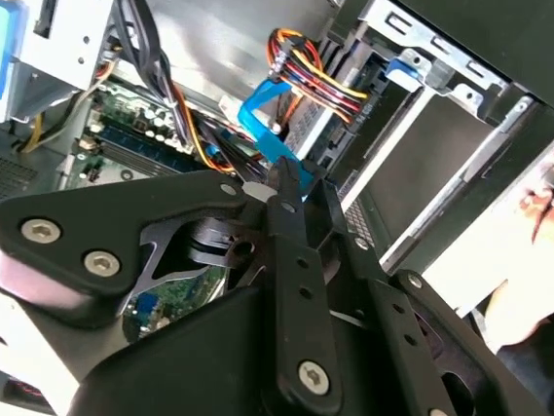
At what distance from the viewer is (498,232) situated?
0.447 metres

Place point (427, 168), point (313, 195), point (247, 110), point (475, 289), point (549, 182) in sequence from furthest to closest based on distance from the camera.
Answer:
point (475, 289)
point (549, 182)
point (427, 168)
point (247, 110)
point (313, 195)

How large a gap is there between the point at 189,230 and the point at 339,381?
0.059 metres

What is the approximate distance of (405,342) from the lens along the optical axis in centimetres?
8.4

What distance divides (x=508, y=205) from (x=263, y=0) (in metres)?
0.335

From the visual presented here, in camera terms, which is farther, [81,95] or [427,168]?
[81,95]

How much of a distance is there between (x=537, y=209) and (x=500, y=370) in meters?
0.382

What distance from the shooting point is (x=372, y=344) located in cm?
8.8

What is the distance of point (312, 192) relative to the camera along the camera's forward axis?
0.158 meters

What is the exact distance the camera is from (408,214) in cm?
27.7

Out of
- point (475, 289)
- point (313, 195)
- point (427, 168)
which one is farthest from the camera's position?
point (475, 289)

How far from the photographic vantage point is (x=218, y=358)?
2.71 inches

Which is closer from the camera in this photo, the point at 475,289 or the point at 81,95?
the point at 81,95

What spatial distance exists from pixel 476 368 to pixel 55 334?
95 millimetres

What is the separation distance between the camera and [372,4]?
0.167 m

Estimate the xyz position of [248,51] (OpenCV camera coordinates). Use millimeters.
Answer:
(-24, -135, 334)

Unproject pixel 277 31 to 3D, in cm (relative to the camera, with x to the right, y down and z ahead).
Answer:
(0.0, -9.1, 20.0)

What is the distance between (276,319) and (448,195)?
178 mm

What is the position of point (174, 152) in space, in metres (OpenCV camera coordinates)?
(-0.094, -0.051, 0.354)

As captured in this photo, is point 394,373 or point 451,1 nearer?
point 394,373

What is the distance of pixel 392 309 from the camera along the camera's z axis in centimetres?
9.3

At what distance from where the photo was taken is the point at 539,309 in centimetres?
47.9
